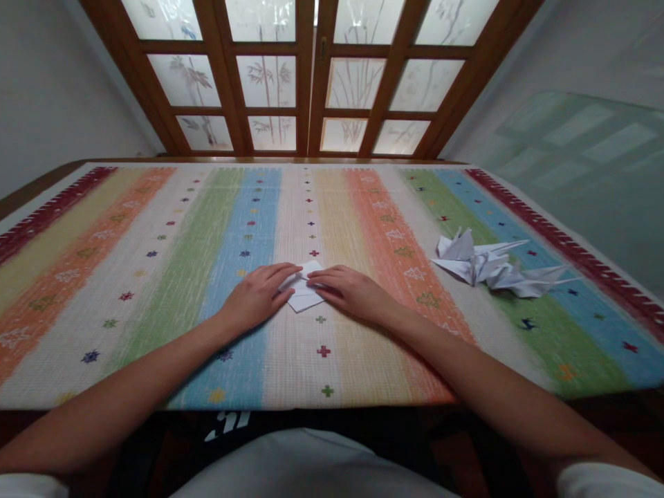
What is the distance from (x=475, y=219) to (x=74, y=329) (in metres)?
0.898

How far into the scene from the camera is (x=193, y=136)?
5.768 ft

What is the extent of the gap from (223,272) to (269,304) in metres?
0.151

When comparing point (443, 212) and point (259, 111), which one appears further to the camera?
point (259, 111)

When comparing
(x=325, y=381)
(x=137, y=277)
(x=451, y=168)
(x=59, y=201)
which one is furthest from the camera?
(x=451, y=168)

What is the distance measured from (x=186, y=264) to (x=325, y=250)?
0.955ft

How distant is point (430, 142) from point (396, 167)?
178.0 cm

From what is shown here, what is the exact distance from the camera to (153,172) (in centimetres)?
60.9

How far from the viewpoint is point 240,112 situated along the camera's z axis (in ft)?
5.394

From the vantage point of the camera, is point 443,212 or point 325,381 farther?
point 443,212

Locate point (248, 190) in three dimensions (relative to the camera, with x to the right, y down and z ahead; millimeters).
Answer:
(-246, -225, 597)

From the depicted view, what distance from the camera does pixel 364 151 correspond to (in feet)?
7.025

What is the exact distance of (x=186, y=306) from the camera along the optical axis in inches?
13.26

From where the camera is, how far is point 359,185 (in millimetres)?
684

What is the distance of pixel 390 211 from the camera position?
0.607 meters

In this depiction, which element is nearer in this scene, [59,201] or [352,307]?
[352,307]

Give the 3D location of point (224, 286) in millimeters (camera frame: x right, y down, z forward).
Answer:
(-201, 93, 373)

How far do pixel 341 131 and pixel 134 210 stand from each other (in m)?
2.039

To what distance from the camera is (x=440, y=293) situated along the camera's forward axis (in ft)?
1.428

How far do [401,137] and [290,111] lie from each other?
102.4 cm

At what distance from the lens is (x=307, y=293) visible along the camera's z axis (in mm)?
385

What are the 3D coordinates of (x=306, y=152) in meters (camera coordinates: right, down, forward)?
(-0.260, -1.241, 2.091)

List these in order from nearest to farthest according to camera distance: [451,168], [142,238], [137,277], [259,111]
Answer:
[137,277], [142,238], [451,168], [259,111]
